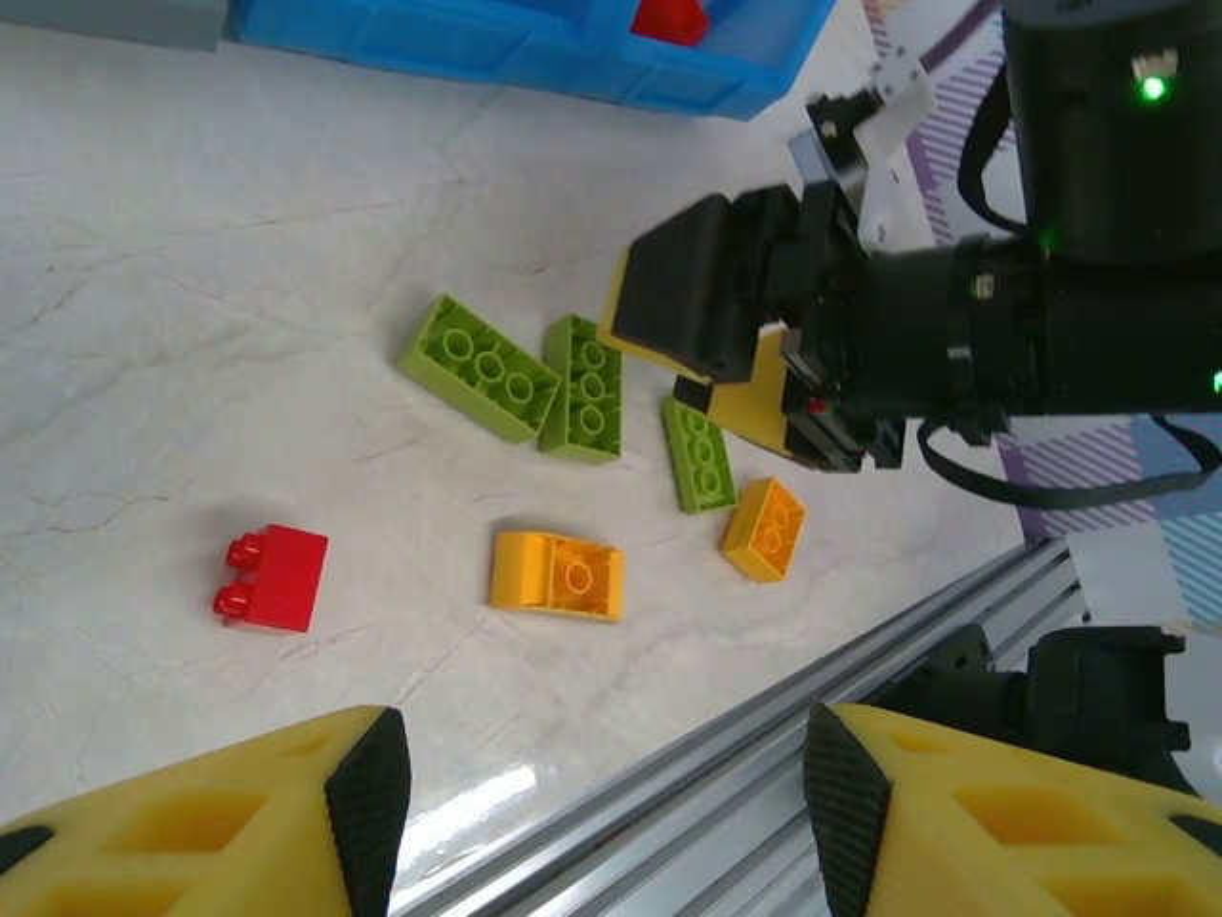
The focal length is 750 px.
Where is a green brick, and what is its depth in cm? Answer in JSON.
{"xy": [461, 358], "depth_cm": 30.5}
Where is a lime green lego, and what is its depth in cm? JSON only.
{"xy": [697, 444], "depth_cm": 39.7}
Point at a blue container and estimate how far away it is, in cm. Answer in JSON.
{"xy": [562, 46], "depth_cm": 33.3}
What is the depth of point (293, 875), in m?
0.062
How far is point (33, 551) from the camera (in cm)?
22.1
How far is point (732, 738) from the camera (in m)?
0.380
